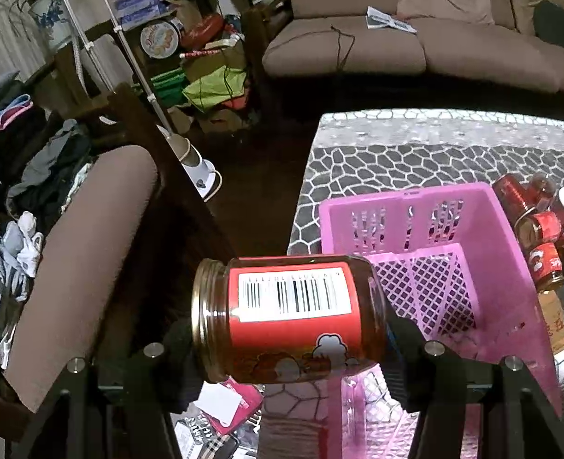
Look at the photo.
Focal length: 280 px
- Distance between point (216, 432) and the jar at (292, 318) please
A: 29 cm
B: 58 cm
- B
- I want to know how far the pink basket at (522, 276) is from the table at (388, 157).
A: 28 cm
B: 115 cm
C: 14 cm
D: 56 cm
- A
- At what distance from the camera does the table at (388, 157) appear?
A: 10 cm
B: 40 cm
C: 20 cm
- B
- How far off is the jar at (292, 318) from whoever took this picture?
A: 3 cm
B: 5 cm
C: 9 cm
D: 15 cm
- C
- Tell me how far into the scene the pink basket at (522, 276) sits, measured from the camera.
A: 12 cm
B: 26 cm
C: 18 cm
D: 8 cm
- C
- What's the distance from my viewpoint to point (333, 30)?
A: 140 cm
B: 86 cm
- B
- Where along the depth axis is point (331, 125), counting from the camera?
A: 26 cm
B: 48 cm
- B
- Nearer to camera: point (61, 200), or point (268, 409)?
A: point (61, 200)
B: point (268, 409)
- B
